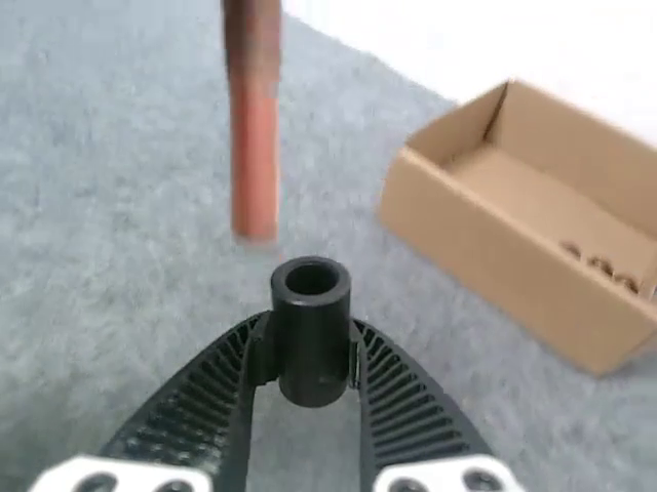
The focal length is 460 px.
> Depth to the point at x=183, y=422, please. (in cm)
8.7
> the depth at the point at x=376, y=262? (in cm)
33.3
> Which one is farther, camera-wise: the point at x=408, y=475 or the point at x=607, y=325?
point at x=607, y=325
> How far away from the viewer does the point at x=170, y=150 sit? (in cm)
37.5
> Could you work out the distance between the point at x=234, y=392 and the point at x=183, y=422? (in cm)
1.3
